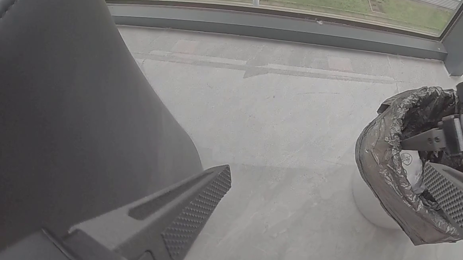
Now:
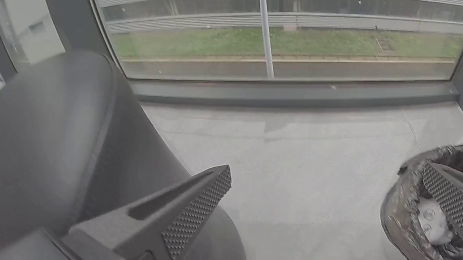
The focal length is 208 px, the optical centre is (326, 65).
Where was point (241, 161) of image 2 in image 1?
[212, 86]
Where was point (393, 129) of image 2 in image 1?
[376, 74]
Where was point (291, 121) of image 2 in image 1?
[270, 51]
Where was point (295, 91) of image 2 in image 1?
[279, 21]
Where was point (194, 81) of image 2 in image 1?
[173, 3]
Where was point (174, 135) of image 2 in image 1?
[145, 57]
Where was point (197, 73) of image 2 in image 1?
out of view
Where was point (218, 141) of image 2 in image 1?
[191, 65]
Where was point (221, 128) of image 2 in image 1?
[196, 52]
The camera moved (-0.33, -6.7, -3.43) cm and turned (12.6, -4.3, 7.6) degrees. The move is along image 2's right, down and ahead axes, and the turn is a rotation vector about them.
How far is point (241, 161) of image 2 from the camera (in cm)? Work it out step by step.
Same point in image 1: (212, 86)
Lens distortion: too large to triangulate
Estimated depth: about 51.8 cm
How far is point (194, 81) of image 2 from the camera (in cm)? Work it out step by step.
Same point in image 1: (173, 3)
Lens distortion: too large to triangulate
Estimated depth: about 69.1 cm
